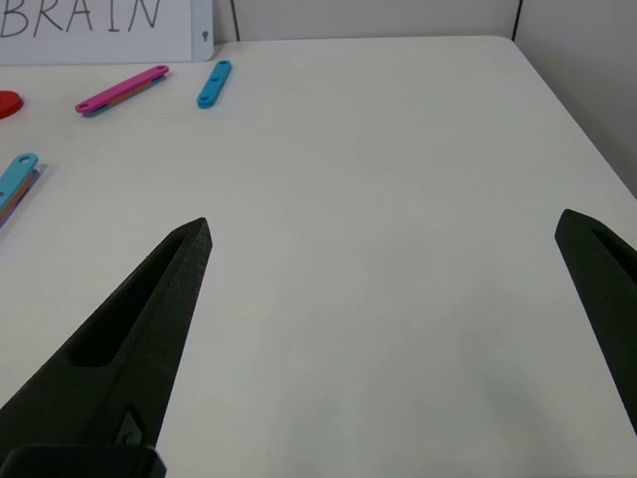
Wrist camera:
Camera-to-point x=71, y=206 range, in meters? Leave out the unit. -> 0.385
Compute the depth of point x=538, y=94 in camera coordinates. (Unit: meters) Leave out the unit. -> 0.491
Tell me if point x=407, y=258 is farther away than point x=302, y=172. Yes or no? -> No
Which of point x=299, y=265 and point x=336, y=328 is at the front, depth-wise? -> point x=336, y=328
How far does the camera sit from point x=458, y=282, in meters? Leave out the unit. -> 0.289
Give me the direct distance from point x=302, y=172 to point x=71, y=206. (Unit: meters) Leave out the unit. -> 0.192
